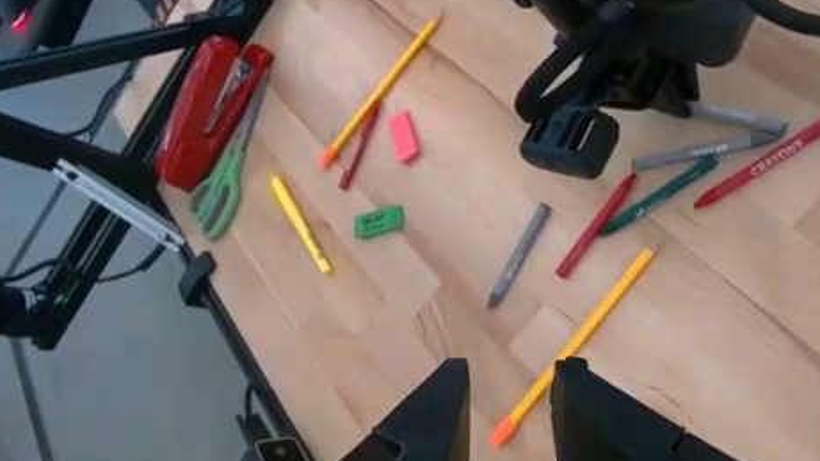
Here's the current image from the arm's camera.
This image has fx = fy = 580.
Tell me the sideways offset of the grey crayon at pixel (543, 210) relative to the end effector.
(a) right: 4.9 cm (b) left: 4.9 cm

(a)

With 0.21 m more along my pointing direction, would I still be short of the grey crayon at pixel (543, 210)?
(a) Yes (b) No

(a)

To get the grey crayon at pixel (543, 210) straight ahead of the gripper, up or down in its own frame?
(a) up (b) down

(b)

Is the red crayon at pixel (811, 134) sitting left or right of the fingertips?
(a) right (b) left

(a)

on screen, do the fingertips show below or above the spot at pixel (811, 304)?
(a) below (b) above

(a)

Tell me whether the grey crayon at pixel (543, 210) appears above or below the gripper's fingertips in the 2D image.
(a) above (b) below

(a)

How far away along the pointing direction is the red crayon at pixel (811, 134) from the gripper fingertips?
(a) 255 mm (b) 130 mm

(a)

